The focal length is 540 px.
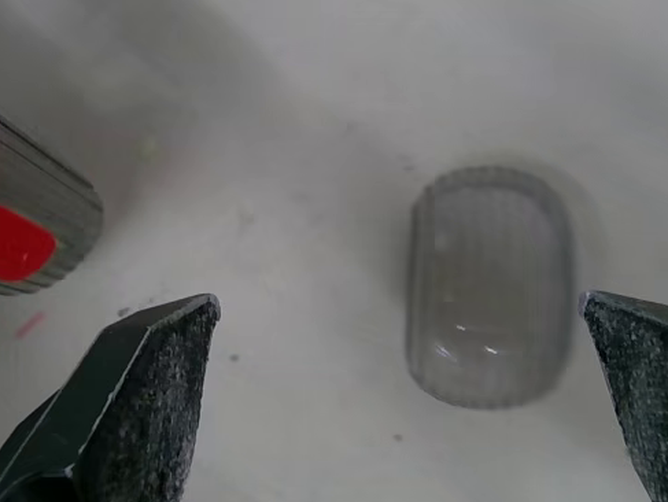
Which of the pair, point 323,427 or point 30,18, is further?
point 30,18

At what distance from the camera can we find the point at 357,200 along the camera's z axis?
17.6cm

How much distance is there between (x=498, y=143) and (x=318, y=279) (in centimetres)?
7.3

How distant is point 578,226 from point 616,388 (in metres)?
0.084

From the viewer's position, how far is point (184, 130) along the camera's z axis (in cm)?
18.6

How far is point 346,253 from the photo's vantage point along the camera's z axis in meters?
0.173

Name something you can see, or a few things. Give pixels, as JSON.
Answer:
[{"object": "clear lid", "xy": [493, 287]}]

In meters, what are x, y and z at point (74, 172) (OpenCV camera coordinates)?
(-0.081, -0.025, 0.172)

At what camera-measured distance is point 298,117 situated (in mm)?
184

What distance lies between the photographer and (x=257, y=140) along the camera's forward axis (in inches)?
7.20

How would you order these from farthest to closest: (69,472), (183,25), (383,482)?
(183,25) > (383,482) > (69,472)

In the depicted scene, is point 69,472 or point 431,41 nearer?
point 69,472

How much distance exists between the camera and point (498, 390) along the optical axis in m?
0.153

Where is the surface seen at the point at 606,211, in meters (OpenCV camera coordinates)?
(0.085, -0.012, 0.164)

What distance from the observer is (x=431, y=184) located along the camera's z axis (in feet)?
0.569

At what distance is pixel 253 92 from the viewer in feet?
0.614
